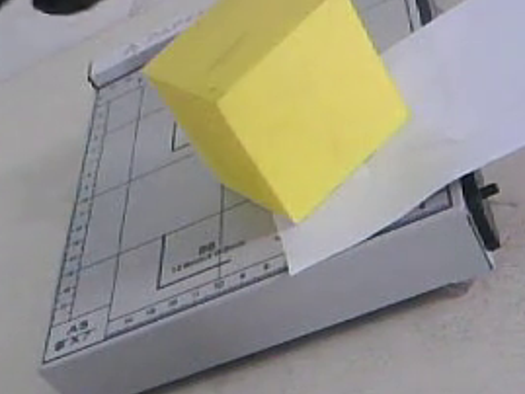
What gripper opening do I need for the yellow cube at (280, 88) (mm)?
Width-wise, the yellow cube at (280, 88) comes in at 79 millimetres.
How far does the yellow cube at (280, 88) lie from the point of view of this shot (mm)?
As far as I can tell, the yellow cube at (280, 88) is 331 millimetres from the camera.
